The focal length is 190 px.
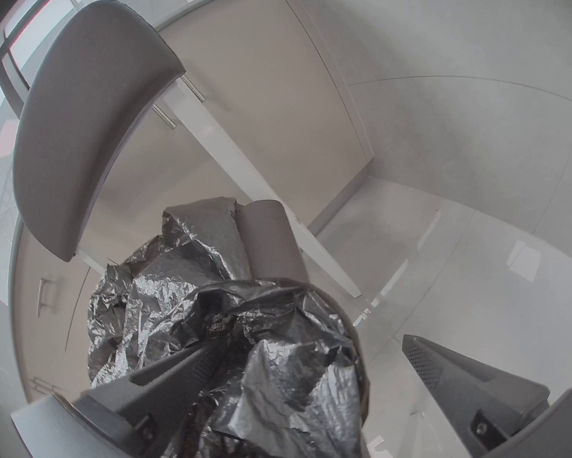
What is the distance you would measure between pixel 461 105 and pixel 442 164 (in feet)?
0.641

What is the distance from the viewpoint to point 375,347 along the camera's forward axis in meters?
0.394

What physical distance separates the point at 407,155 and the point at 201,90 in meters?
0.599

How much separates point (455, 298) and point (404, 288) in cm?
14.1

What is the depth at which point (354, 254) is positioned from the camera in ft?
1.958

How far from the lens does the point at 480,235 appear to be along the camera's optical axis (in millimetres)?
371

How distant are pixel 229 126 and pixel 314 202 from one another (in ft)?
1.098

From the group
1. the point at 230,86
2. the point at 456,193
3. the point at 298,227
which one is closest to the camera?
the point at 298,227

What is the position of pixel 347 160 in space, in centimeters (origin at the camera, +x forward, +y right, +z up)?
(60.1, 20.4, 23.6)

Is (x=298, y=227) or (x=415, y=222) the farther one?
(x=415, y=222)

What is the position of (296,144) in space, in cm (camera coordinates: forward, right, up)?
(49.9, 2.5, 23.1)

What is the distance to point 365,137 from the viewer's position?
1.962 feet

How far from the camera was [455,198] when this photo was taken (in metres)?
0.462

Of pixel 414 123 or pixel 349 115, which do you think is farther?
pixel 349 115

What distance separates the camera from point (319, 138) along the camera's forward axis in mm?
521

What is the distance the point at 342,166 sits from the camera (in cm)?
60.1

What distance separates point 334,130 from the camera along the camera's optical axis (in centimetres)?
53.2

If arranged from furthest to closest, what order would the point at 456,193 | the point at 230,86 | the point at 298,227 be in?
1. the point at 456,193
2. the point at 230,86
3. the point at 298,227

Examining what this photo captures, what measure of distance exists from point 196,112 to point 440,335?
613 millimetres

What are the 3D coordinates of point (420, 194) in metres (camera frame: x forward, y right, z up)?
(0.569, 0.477, 0.133)

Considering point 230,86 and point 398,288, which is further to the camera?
point 398,288

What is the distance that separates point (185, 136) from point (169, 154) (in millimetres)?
51

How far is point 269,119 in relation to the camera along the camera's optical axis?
0.440m
